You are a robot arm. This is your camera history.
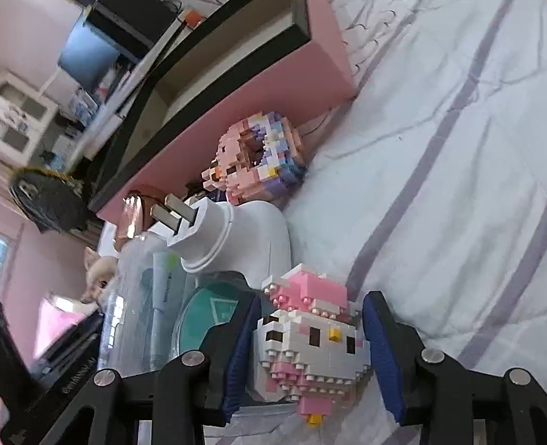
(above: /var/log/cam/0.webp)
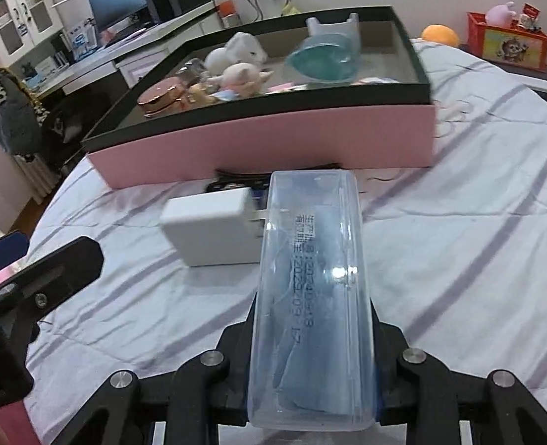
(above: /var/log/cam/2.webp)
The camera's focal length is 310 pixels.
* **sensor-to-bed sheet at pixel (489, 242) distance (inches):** 5.1
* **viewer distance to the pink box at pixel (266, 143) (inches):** 7.6
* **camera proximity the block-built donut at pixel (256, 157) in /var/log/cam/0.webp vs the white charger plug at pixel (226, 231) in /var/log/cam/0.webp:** white charger plug
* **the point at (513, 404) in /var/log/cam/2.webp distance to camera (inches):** 1.8
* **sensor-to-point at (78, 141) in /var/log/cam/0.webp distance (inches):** 75.1
